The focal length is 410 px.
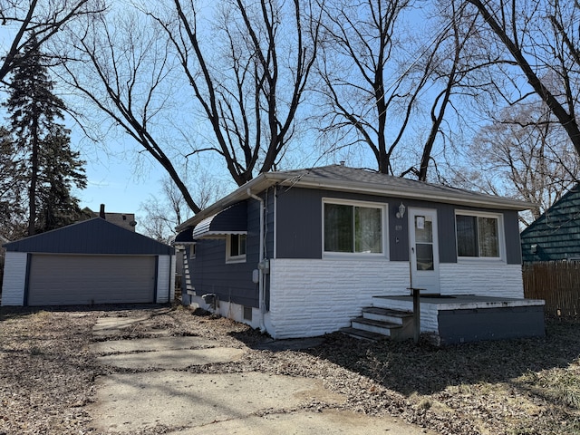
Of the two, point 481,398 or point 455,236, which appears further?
point 455,236

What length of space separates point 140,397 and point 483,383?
3.82 meters

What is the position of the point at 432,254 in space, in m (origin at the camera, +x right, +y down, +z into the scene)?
(3.23, 0.83, 9.36)

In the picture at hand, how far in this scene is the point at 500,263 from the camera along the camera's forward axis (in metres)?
10.3

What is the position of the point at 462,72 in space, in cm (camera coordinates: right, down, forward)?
(488, -409, 1169)

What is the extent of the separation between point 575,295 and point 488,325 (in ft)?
18.3

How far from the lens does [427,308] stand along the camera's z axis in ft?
22.8

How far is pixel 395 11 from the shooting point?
1700cm

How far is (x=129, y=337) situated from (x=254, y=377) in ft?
13.6

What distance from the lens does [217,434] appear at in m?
3.37

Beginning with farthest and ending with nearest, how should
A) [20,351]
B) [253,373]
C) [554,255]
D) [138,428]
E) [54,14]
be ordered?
1. [554,255]
2. [54,14]
3. [20,351]
4. [253,373]
5. [138,428]

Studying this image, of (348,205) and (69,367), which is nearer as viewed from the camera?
(69,367)

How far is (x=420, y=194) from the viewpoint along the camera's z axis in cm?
888

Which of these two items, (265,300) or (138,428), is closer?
(138,428)

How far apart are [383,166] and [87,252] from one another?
44.0 feet

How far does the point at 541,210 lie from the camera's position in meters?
26.7

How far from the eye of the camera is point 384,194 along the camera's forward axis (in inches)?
344

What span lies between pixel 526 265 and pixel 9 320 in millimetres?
15053

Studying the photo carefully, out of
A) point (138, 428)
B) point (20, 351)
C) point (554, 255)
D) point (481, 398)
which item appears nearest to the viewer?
point (138, 428)

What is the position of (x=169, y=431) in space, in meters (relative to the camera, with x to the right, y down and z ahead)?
(-1.00, 1.79, 3.44)

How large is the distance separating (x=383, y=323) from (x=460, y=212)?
4.11m

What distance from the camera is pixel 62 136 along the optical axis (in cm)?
2573

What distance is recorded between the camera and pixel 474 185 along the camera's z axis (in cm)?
2505
